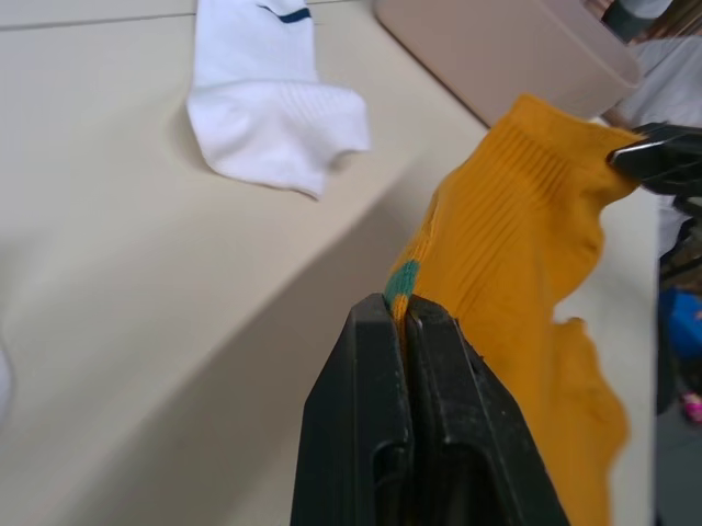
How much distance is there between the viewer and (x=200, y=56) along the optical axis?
263mm

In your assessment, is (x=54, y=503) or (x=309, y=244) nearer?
(x=54, y=503)

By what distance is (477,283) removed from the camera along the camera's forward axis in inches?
5.57

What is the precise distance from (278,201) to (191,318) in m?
0.087

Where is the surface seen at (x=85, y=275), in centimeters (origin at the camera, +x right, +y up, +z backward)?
(-10.1, -0.5, -16.0)

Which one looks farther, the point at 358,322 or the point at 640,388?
the point at 640,388

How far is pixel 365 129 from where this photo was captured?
23.6 centimetres

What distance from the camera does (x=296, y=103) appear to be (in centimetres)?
22.3

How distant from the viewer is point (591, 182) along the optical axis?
177 mm

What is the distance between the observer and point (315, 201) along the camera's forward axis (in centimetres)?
24.8

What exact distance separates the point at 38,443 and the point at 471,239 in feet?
0.486

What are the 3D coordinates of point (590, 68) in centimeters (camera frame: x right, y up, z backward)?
(18.3, 15.1, -33.2)

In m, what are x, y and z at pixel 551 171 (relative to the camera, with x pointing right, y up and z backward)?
(0.081, 0.038, -0.178)

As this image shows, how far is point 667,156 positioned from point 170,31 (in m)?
0.284

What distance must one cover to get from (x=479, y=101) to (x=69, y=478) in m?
0.389

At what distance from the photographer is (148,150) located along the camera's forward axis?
208mm

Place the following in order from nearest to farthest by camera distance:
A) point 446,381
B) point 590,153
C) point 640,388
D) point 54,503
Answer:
point 446,381 → point 54,503 → point 590,153 → point 640,388

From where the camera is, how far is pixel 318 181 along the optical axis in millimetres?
249

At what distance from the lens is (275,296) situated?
197 mm

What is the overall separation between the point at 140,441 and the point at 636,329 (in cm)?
35.7

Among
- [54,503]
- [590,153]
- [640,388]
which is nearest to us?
[54,503]

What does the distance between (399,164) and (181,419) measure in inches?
8.80

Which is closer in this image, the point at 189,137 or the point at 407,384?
the point at 407,384
